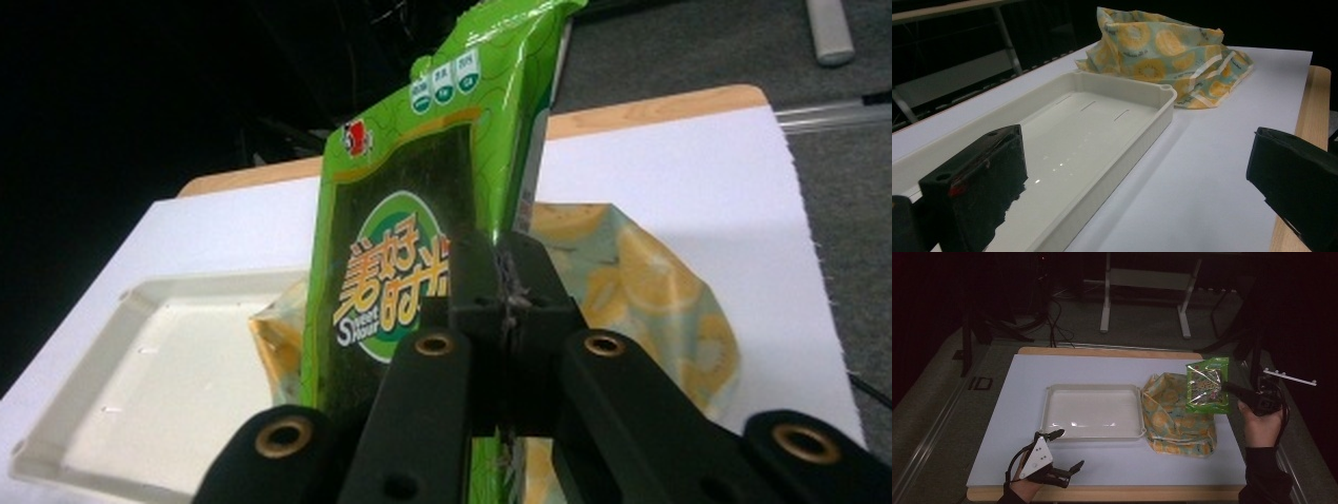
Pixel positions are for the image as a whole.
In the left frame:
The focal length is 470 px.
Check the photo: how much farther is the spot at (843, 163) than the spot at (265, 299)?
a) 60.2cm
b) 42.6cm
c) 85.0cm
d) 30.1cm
a

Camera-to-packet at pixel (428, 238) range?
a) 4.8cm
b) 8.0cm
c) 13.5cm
c

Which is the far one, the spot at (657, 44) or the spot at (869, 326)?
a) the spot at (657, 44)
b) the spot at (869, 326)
a

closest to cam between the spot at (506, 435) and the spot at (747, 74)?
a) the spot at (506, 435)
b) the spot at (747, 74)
a

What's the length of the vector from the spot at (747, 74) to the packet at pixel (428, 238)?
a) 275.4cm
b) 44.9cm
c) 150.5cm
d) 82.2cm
c

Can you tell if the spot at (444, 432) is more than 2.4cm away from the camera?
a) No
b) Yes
b

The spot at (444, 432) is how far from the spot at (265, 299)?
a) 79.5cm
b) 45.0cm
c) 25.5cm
b

